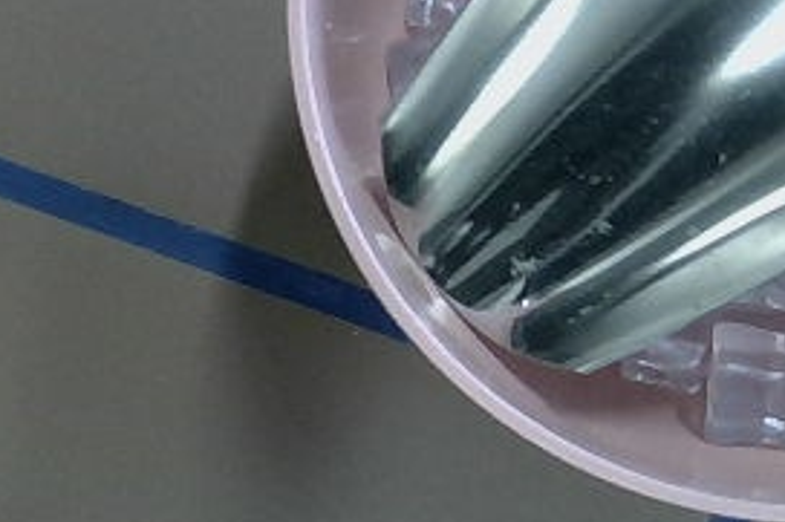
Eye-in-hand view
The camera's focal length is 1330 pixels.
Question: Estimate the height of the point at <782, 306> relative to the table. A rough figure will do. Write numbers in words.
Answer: Forty-seven millimetres.

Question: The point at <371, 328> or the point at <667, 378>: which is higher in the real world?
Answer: The point at <667, 378>.

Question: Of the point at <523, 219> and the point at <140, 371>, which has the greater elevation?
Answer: The point at <523, 219>.

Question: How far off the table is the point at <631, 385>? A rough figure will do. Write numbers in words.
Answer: Fifty-three millimetres.

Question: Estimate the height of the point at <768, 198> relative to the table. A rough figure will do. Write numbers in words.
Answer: Seventy-seven millimetres.

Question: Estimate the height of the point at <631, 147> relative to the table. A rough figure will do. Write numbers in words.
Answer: Seventy-one millimetres.

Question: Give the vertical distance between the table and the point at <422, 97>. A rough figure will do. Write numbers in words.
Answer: Sixty-eight millimetres.

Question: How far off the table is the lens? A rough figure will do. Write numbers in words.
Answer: Three hundred fifty-seven millimetres.

